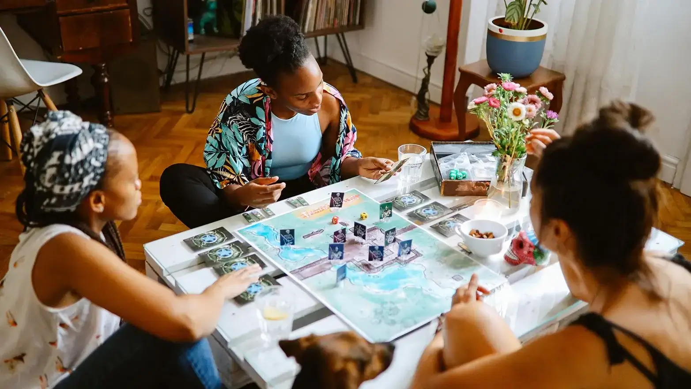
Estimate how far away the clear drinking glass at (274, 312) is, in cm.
123.8
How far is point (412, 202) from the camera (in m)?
1.718
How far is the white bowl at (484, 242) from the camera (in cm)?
148.1
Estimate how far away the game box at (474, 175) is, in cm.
186.1
